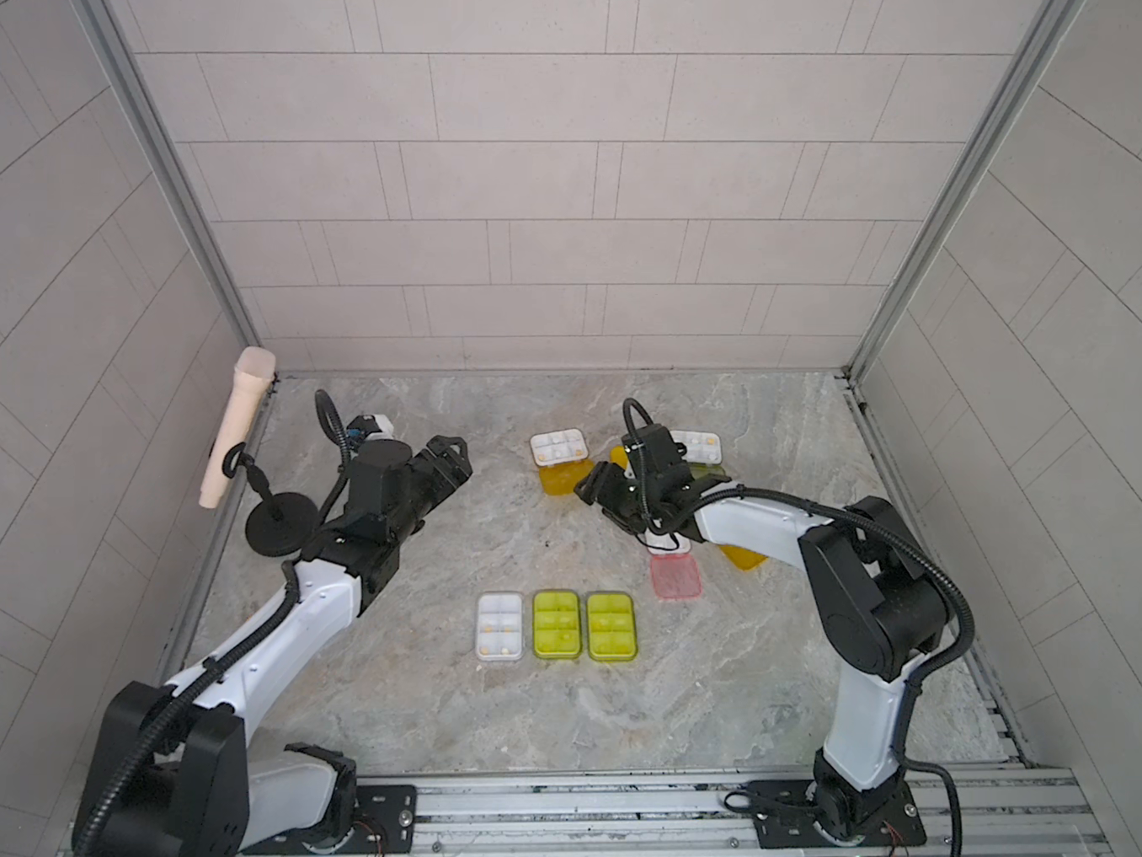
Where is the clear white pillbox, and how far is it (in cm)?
(498, 611), 89.8 cm
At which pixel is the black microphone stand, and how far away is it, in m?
(279, 525), 0.987 m
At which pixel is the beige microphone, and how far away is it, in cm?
(255, 366), 79.4 cm
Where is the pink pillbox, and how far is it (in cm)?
(674, 575), 95.4 cm
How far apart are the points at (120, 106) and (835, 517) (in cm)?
101.8
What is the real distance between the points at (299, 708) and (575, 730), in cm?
36.7
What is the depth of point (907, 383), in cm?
114.4
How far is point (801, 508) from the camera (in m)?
0.594
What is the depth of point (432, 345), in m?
1.209
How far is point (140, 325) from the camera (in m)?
0.874
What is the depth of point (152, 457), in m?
0.893
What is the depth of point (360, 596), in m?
0.592
